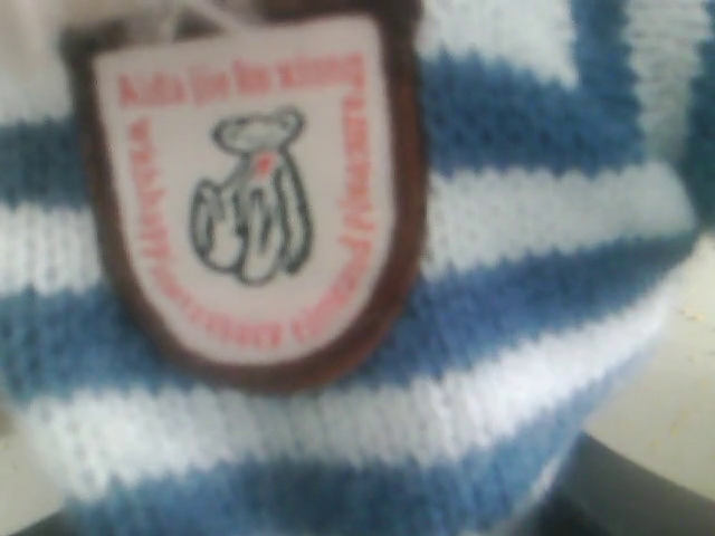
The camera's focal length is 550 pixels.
Measured from the camera, point <692, 344> is 16 cm away.
From the viewpoint of this photo, point <30, 480> is 15 cm away.
From the lens, point <713, 442> is about 16 cm away.
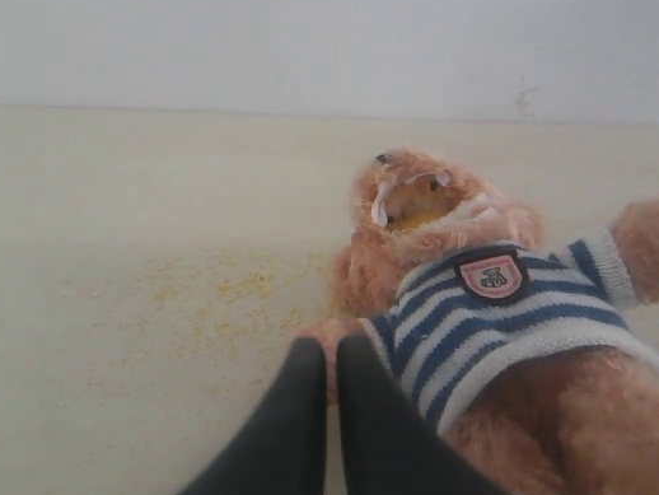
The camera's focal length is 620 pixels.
Measured from the camera, point <464, 31> is 58 cm away.
From the viewpoint of this photo, point <585, 149> is 60 cm away.
From the lens, point <65, 241> is about 47 cm away.
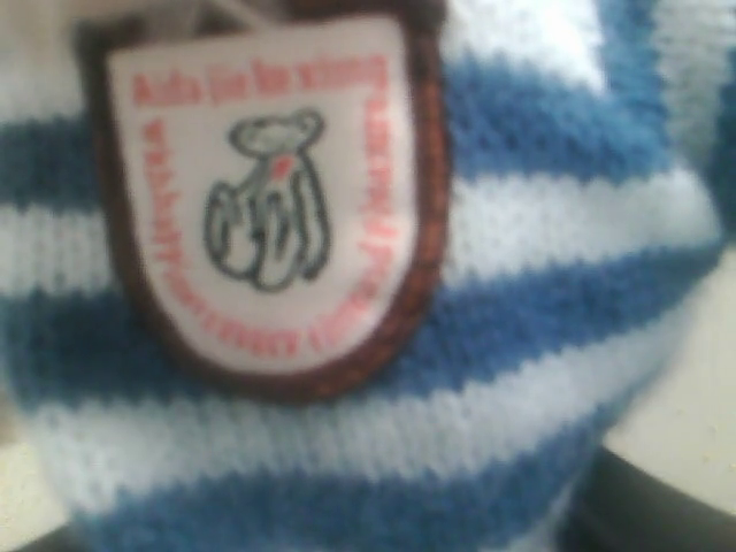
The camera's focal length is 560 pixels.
Measured from the camera, point <707, 459> is 22 cm away.
From the viewpoint of this photo, point <653, 432> is 22 cm away.
From the lens, point <681, 393> is about 22 cm away.
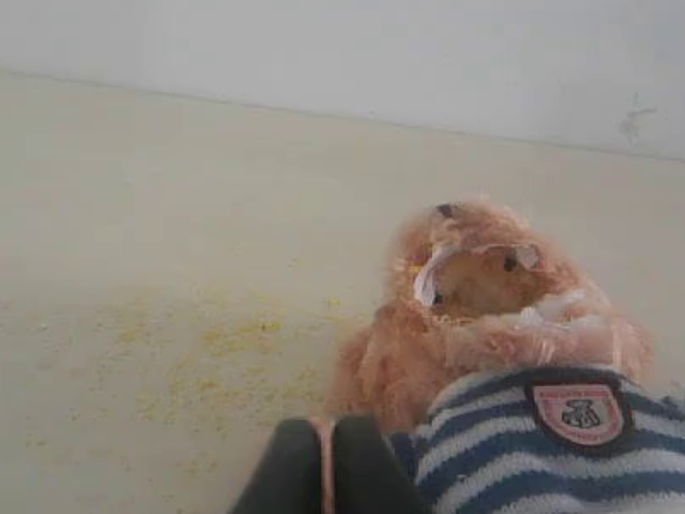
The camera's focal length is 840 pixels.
Measured from the camera, point <487, 275> is 35 cm away.
From the viewpoint of this photo, point <140, 40> is 64 cm away.
From the lens, point <310, 157> is about 62 cm away.
